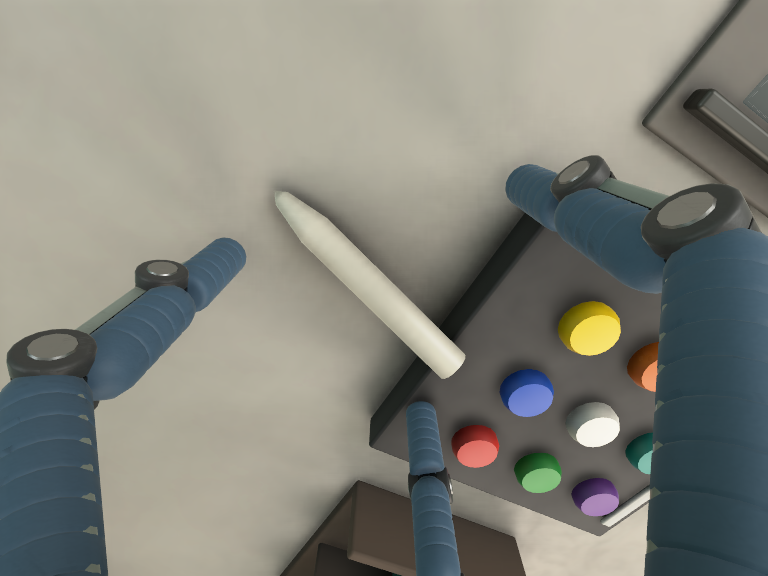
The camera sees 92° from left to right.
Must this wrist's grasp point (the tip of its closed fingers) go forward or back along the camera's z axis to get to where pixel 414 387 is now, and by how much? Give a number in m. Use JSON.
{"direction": "forward", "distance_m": 0.027}

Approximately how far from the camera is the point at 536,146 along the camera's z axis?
0.159 metres

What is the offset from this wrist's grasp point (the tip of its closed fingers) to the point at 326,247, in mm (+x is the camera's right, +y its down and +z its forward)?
(-28, -21, -6)

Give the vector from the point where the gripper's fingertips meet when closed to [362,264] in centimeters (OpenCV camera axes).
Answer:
(-1.2, -1.4, -0.4)

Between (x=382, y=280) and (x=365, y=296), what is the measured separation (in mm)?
10

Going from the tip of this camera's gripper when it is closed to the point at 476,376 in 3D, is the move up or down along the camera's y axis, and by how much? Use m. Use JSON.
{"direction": "down", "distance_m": 0.042}

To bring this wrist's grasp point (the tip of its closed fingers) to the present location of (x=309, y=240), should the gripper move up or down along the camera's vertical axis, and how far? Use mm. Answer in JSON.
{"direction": "up", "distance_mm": 24}

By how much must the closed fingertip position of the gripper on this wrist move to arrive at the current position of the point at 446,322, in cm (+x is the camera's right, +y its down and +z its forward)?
(3.0, 1.5, 2.7)

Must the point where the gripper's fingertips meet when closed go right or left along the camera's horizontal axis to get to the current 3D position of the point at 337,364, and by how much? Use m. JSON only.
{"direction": "left", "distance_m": 0.030}

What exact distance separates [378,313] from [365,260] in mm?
25

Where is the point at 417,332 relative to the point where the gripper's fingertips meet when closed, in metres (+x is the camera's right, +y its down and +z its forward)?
(0.012, 0.016, -0.002)

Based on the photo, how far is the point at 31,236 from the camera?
180 mm

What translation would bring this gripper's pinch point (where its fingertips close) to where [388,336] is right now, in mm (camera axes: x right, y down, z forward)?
(0, 23, 38)

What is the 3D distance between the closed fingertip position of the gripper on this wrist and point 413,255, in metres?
0.028

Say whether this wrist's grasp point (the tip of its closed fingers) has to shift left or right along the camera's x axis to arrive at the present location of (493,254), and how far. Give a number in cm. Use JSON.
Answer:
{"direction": "right", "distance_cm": 5.1}

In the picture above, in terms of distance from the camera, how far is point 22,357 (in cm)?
7.6

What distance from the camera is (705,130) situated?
151 millimetres

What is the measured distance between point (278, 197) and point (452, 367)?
4.26 inches

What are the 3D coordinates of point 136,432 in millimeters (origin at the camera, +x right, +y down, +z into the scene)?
(-161, 94, 241)

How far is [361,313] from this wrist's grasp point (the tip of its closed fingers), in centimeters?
3.6
